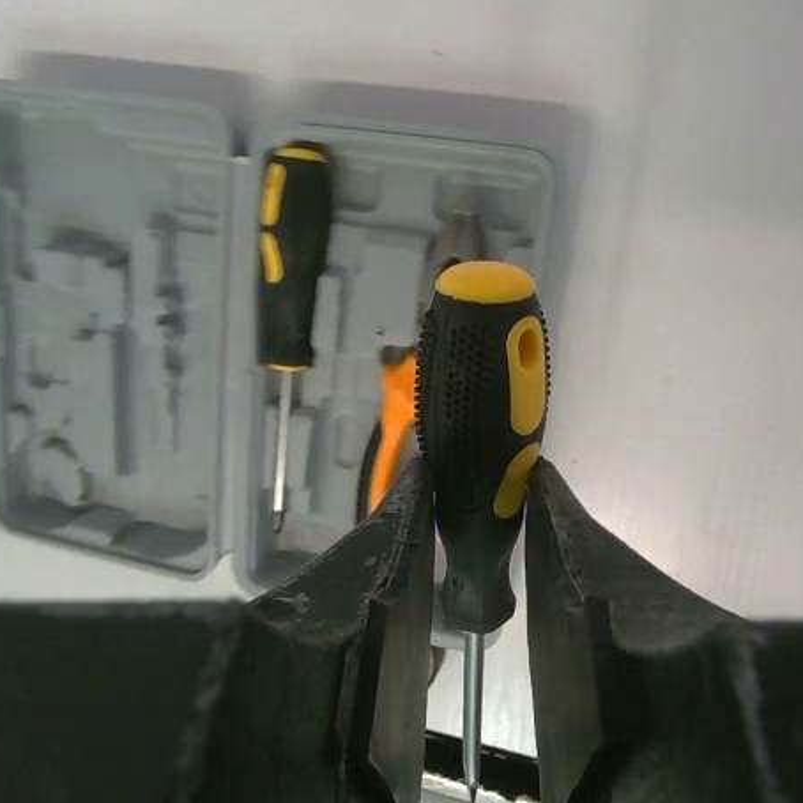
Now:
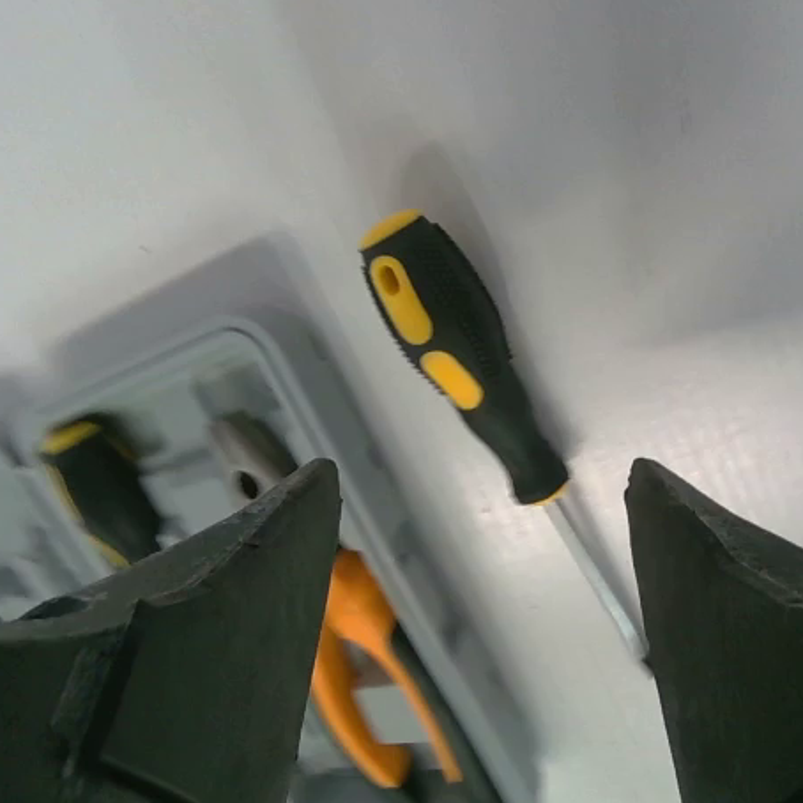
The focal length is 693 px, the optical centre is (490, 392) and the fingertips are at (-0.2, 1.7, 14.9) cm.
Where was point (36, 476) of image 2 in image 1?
[244, 169]
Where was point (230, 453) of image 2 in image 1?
[459, 244]
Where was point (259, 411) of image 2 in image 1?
[486, 223]
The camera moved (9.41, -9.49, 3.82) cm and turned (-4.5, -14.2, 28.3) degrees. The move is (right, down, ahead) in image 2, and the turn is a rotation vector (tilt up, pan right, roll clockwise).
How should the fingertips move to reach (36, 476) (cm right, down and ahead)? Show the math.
Match in image 1: (244, 169)
Lens distortion: small
With the camera's turn undone = (244, 169) rotated by (4.5, 14.2, -28.3) degrees = (332, 225)
Shift in x = 332 - 36 = 296 px
Pixels from centre = 332 - 490 = -158 px
Depth = (focal length × move right - pixels from centre × move ahead) / shift = (693 × 9.41 - (-158) × 3.82) / 296 = (6521.13 - (-603.56)) / 296 = 7124.69 / 296 = 24.1 cm
Right of the camera ≈ -16.0 cm
Down from the camera ≈ 3.0 cm
From the fingertips = (right, down, depth) - fingertips = (-16.0, 3.0, 24.1) - (-0.2, 1.7, 14.9) = (-15.8, 1.3, 9.2) cm
Would the fingertips close on that exact spot? no
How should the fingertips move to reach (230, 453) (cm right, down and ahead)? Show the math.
Match in image 1: (459, 244)
Lens distortion: small
With the camera's turn undone = (459, 244) rotated by (4.5, 14.2, -28.3) degrees = (544, 178)
Shift in x = 544 - 230 = 314 px
Pixels from centre = 544 - 490 = 54 px
Depth = (focal length × move right - pixels from centre × move ahead) / shift = (693 × 9.41 - 54 × 3.82) / 314 = (6521.13 - 206.28) / 314 = 6314.85 / 314 = 20.1 cm
Right of the camera = (x - centre x) × depth / focal length = (230 - 490) × 20.1 / 693 = -7.5 cm
Down from the camera = (y - centre y) × depth / focal length = (453 - 392) × 20.1 / 693 = 1.8 cm
From the fingertips = (right, down, depth) - fingertips = (-7.5, 1.8, 20.1) - (-0.2, 1.7, 14.9) = (-7.3, 0.1, 5.2) cm
Would the fingertips close on that exact spot? no
